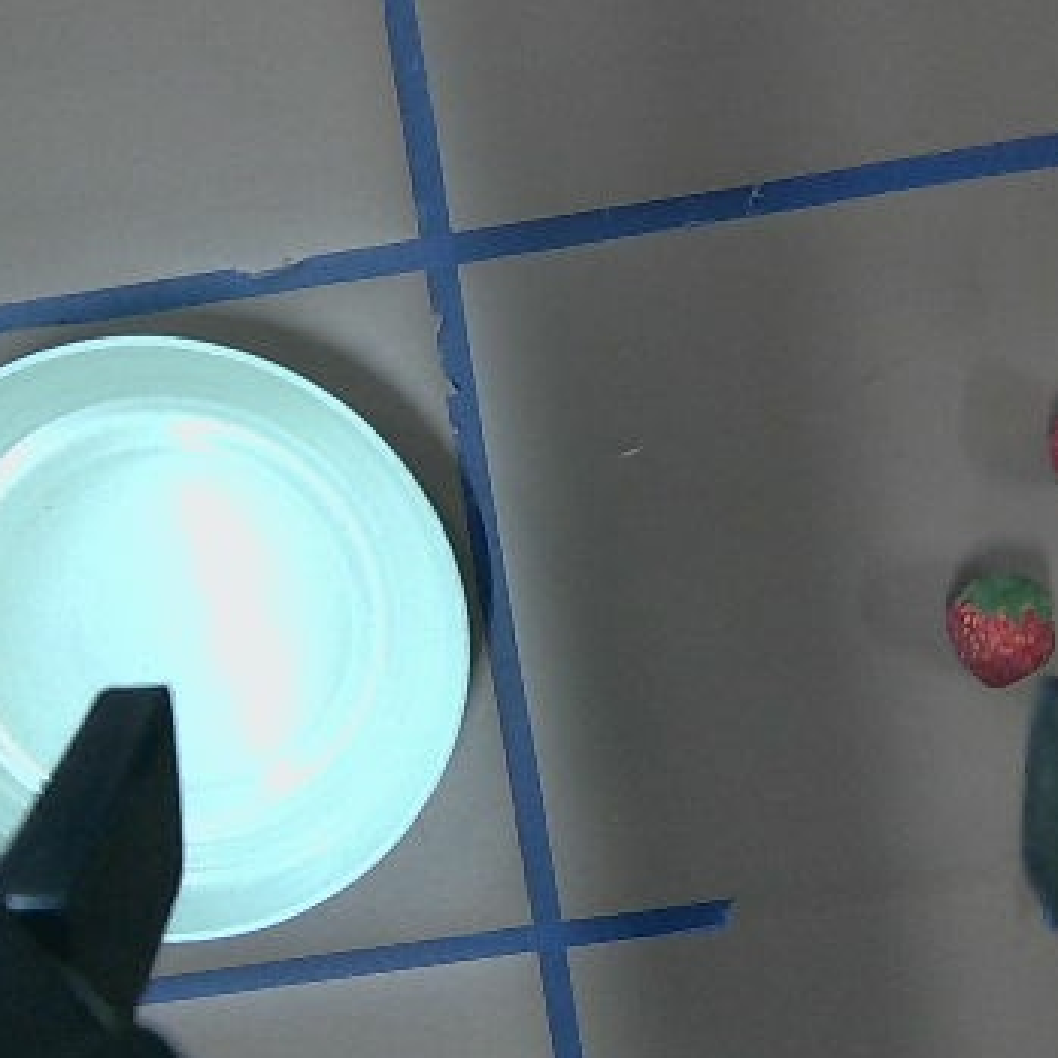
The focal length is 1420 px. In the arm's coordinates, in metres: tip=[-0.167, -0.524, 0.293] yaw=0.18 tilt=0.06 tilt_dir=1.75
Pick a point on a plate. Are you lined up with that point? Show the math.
Plate: at (140, 507)
Going straight down, the gripper lands at: (555, 367)
Gap right in the picture ≈ -0.133 m
Gap up in the picture ≈ -0.043 m
Picture right, in the arm's axes = (cos(yaw), sin(yaw)) = (cos(0.18), sin(0.18)) = (0.984, 0.179)
Picture up, in the arm's axes = (-sin(yaw), cos(yaw)) = (-0.179, 0.984)
Move = gap right × picture right + gap up × picture up = -0.133 × (0.984, 0.179) + (-0.043) × (-0.179, 0.984) = (-0.123, -0.066) m
Goal = tip + move = (-0.167, -0.524) + (-0.123, -0.066) = (-0.290, -0.590) m
Length of the move = √((-0.123)² + (-0.066)²) = 0.140 m
Lined up (within 0.02 m)? 0.140 ≥ 0.02, so no
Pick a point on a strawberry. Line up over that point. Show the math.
Strawberry: at (995, 619)
Going straight down, the gripper lands at: (555, 367)
Gap right in the picture ≈ 0.134 m
Gap up in the picture ≈ -0.078 m
Picture right, in the arm's axes = (cos(yaw), sin(yaw)) = (cos(0.18), sin(0.18)) = (0.984, 0.179)
Picture up, in the arm's axes = (-sin(yaw), cos(yaw)) = (-0.179, 0.984)
Move = gap right × picture right + gap up × picture up = 0.134 × (0.984, 0.179) + (-0.078) × (-0.179, 0.984) = (0.146, -0.053) m
Goal = tip + move = (-0.167, -0.524) + (0.146, -0.053) = (-0.021, -0.577) m
Length of the move = √(0.146² + (-0.053)²) = 0.155 m
Lined up to begin with (within 0.02 m)? 0.155 ≥ 0.02, so no
